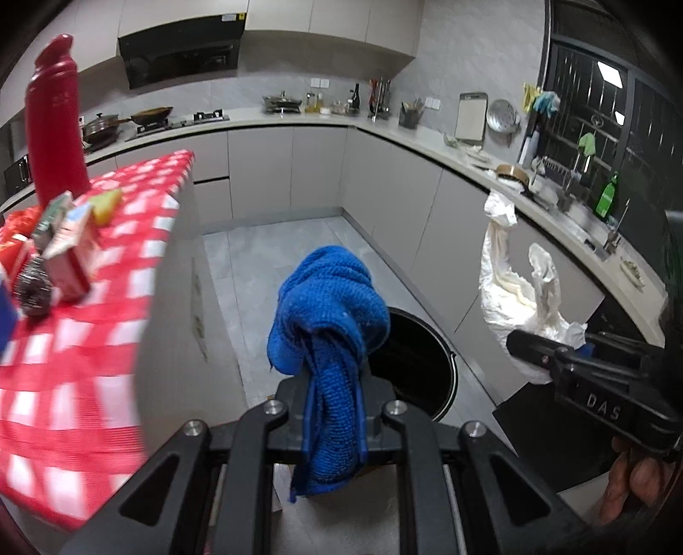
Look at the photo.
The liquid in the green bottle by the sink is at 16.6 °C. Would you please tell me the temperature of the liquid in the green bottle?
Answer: It is 16.6 °C.
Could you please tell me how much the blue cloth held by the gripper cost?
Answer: Sorry, I can't tell its price.
So how much further back is the spot at pixel column 319, row 240 than the blue cloth located at column 328, row 307, then?
Answer: About 1733 mm
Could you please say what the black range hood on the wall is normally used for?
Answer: Drawing away cooking smoke and fumes.
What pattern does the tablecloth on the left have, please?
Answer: It has a red and white checkered pattern.
